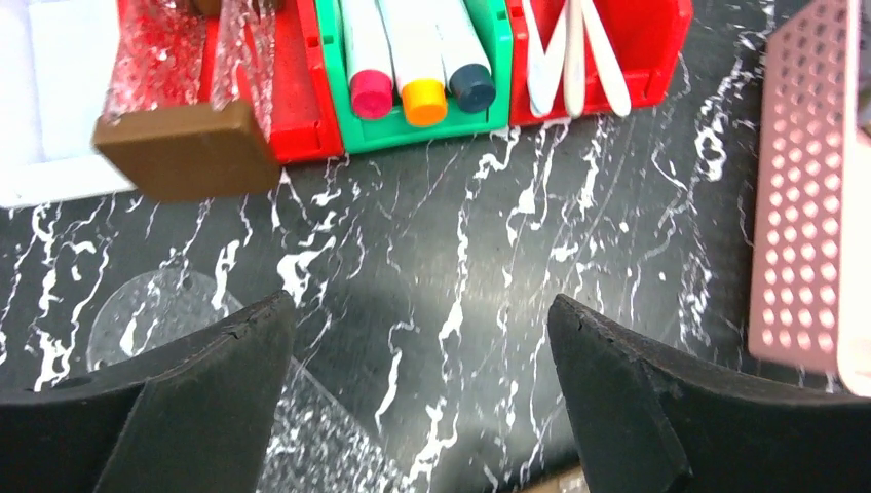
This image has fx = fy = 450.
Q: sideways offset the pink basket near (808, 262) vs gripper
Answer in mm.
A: 255 mm to the right
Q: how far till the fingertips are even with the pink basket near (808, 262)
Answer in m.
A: Approx. 0.098 m
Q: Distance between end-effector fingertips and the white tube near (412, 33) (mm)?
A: Approx. 216 mm
